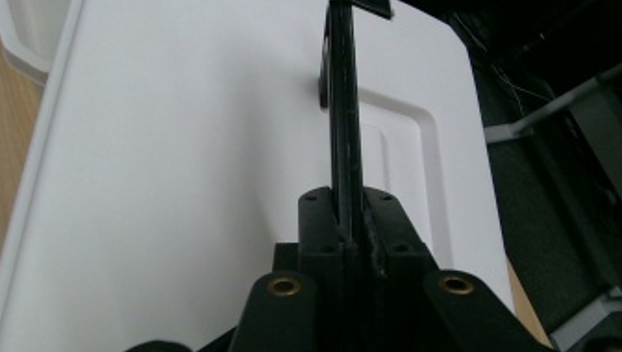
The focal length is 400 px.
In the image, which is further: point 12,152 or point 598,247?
point 598,247

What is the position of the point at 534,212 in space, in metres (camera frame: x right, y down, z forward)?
(0.875, 0.143, 1.569)

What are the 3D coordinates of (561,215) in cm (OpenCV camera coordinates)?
(103.4, 16.5, 164.7)

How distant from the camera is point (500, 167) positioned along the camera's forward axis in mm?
1577

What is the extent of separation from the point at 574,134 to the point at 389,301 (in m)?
2.158

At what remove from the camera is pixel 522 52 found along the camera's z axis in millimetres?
1845

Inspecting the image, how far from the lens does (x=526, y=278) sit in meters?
1.410

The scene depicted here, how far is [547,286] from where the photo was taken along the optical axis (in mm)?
1446

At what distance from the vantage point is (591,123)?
1.458m

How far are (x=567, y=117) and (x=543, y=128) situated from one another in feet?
0.389

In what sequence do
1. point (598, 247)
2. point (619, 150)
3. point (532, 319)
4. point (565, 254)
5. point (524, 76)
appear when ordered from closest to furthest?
point (532, 319), point (619, 150), point (565, 254), point (598, 247), point (524, 76)

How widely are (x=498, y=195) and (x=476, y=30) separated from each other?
2.725 ft

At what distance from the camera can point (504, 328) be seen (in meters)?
0.059

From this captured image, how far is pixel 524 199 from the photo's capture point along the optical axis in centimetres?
157.3

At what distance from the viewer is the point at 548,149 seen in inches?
70.30

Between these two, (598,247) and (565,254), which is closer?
(565,254)

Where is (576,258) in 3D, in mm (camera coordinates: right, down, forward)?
(1062, 330, 1587)

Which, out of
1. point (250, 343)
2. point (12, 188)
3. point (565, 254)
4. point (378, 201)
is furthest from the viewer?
point (565, 254)

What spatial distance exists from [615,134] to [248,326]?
1.732 metres

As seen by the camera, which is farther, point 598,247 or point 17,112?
point 598,247

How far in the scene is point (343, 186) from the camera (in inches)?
3.95

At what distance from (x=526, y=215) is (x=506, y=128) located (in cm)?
36.3
